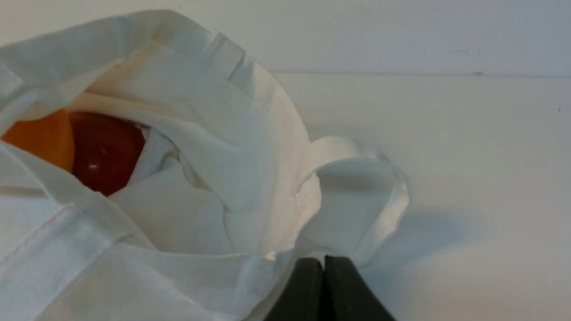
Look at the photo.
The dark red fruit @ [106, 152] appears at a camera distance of 31.3 centimeters.
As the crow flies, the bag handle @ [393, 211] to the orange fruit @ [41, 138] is 23.5 centimeters.
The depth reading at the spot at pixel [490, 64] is 55.4 centimeters.
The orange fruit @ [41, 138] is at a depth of 25.7 centimeters.
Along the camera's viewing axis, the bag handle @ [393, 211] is 34.9 centimeters out.
